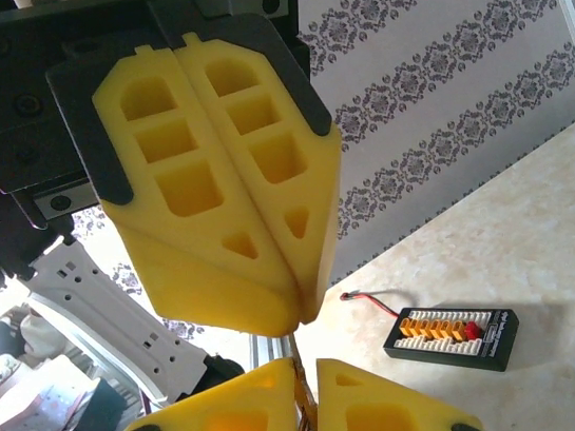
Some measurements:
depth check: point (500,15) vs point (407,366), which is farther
point (500,15)

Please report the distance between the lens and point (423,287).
57.4 cm

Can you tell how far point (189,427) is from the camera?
6.4 cm

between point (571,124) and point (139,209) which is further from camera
point (571,124)

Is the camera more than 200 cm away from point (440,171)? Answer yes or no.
no

